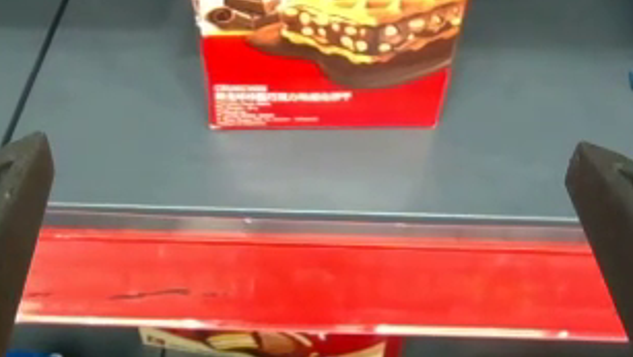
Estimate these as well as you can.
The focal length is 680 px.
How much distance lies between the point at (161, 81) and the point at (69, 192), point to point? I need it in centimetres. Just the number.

7.4

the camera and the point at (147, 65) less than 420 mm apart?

Yes.

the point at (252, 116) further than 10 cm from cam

Yes.

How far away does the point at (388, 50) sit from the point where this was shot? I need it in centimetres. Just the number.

25.9

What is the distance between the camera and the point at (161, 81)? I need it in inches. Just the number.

11.9

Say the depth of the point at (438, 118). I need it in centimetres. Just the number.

29.2

